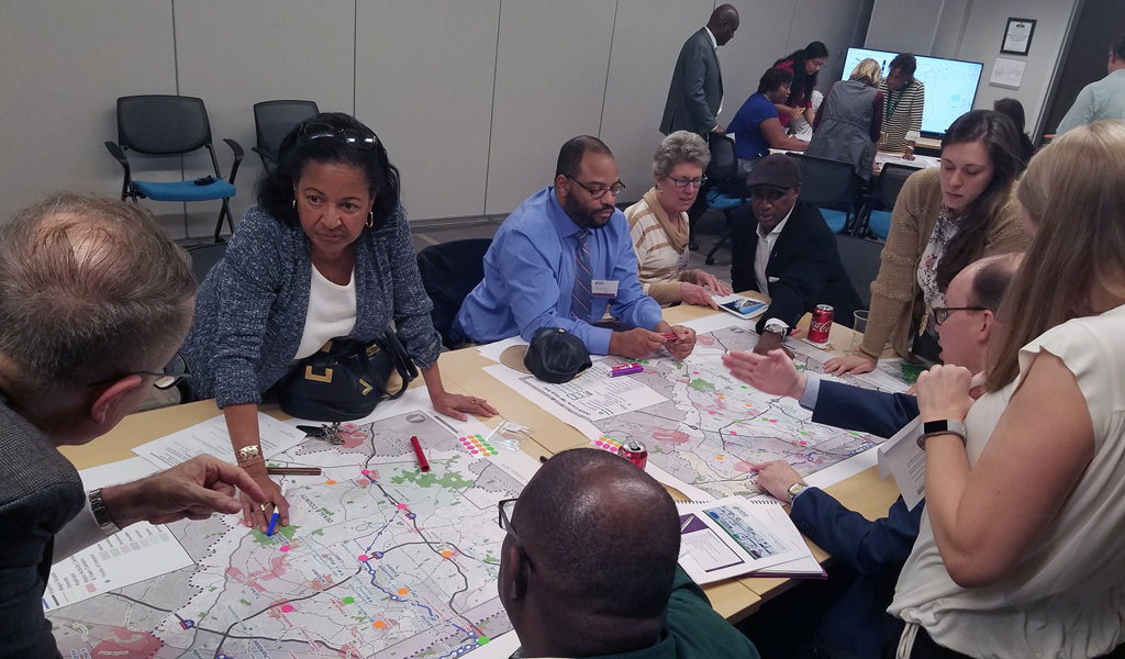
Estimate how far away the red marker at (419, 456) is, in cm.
171.4
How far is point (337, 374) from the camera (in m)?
1.86
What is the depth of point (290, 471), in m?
1.62
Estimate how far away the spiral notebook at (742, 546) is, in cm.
156.4
